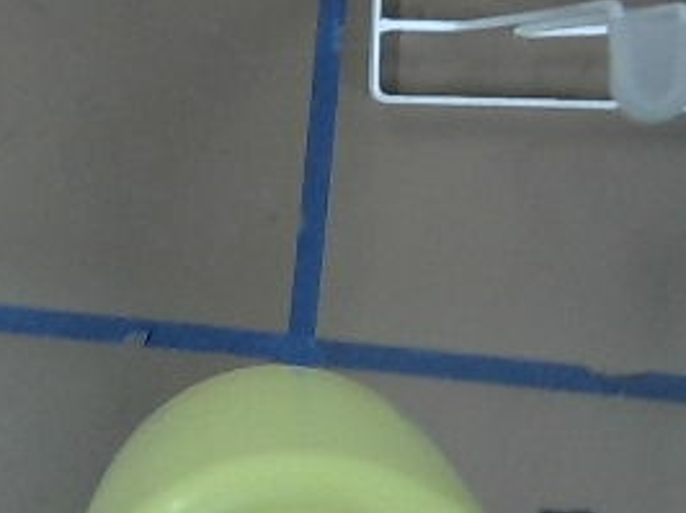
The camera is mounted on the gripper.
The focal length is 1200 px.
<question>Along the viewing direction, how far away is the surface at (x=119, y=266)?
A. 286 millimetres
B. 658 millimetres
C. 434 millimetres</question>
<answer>C.</answer>
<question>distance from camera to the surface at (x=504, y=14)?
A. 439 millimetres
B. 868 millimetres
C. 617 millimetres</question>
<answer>A.</answer>
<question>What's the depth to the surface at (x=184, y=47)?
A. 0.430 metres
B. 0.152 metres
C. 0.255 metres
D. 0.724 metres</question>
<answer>A.</answer>
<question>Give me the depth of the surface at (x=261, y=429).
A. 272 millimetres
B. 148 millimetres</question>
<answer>B.</answer>
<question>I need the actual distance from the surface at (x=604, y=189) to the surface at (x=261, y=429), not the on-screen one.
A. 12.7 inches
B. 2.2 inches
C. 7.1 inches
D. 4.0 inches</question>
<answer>A.</answer>
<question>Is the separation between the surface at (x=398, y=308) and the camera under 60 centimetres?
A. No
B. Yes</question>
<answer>B.</answer>
